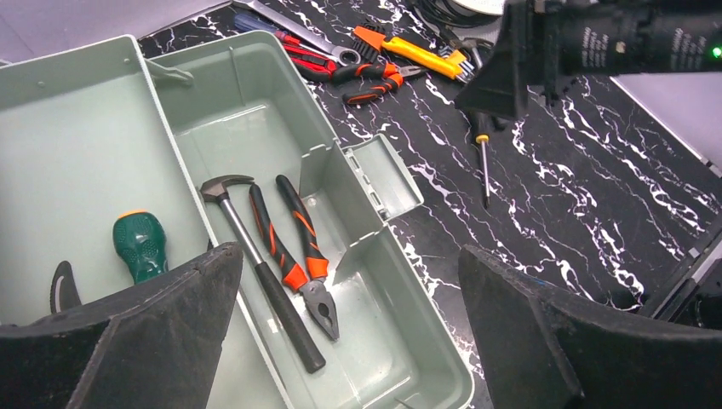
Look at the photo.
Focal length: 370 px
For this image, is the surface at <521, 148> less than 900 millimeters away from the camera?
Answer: yes
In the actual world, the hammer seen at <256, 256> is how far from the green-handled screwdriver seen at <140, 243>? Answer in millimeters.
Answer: 152 millimeters
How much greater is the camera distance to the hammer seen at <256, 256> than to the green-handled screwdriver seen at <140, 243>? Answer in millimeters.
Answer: 142 millimeters
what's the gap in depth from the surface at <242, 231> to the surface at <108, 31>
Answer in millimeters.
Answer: 74 millimeters
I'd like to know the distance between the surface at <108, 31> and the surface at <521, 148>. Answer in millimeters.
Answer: 598 millimeters
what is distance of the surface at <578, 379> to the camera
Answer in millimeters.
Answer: 71 millimeters
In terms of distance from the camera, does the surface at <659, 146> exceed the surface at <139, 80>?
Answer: yes
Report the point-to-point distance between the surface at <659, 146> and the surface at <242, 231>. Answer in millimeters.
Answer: 649 millimeters
